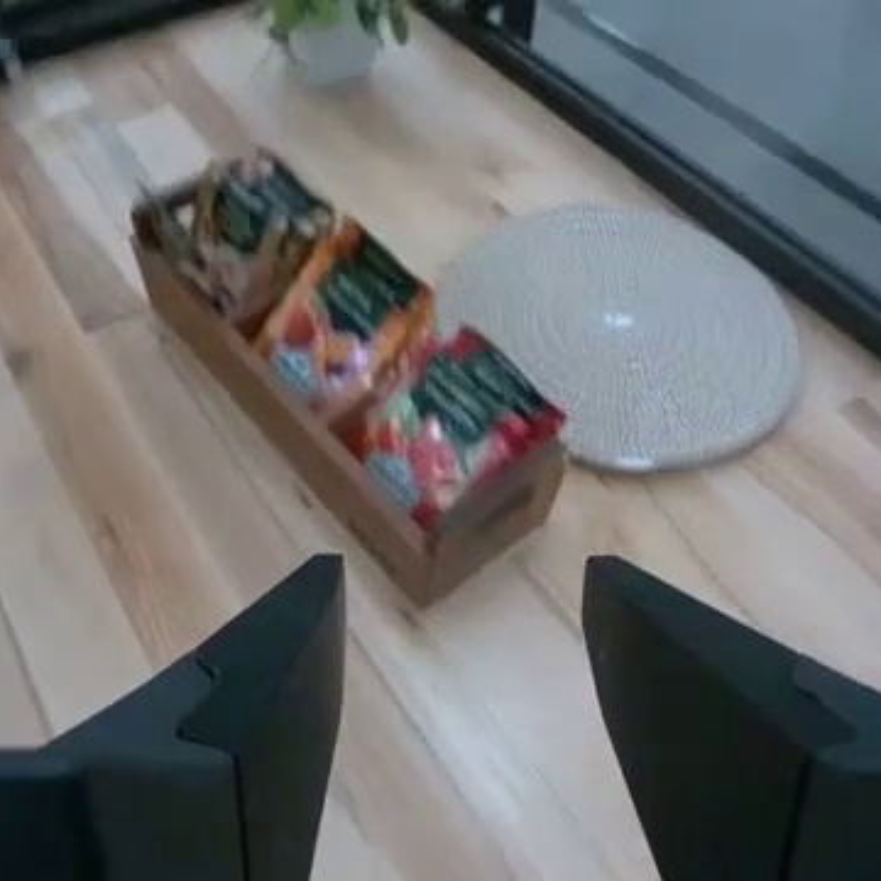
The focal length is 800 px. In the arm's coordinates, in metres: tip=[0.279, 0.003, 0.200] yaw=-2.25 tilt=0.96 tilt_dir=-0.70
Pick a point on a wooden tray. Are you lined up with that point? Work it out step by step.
Wooden tray: at (427, 561)
Going straight down, the gripper lands at: (397, 837)
Error right in the picture ≈ 0.011 m
Error up in the picture ≈ 0.093 m
Picture right, in the arm's axes = (cos(yaw), sin(yaw)) = (cos(-2.25), sin(-2.25)) = (-0.628, -0.778)
Picture up, in the arm's axes = (-sin(yaw), cos(yaw)) = (0.778, -0.628)
Move = error right × picture right + error up × picture up = 0.011 × (-0.628, -0.778) + 0.093 × (0.778, -0.628) = (0.065, -0.067) m
Goal = tip + move = (0.279, 0.003) + (0.065, -0.067) = (0.344, -0.064) m
Distance to move = √(0.065² + (-0.067)²) = 0.093 m
Lined up (within 0.02 m)? 0.093 ≥ 0.02, so no
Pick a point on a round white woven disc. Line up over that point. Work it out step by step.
Round white woven disc: at (627, 309)
Going straight down, the gripper lands at: (397, 837)
Error right in the picture ≈ 0.128 m
Error up in the picture ≈ 0.267 m
Picture right, in the arm's axes = (cos(yaw), sin(yaw)) = (cos(-2.25), sin(-2.25)) = (-0.628, -0.778)
Picture up, in the arm's axes = (-sin(yaw), cos(yaw)) = (0.778, -0.628)
Move = error right × picture right + error up × picture up = 0.128 × (-0.628, -0.778) + 0.267 × (0.778, -0.628) = (0.127, -0.267) m
Goal = tip + move = (0.279, 0.003) + (0.127, -0.267) = (0.406, -0.264) m
Distance to move = √(0.127² + (-0.267)²) = 0.296 m
Lined up before the move (within 0.02 m)? 0.296 ≥ 0.02, so no
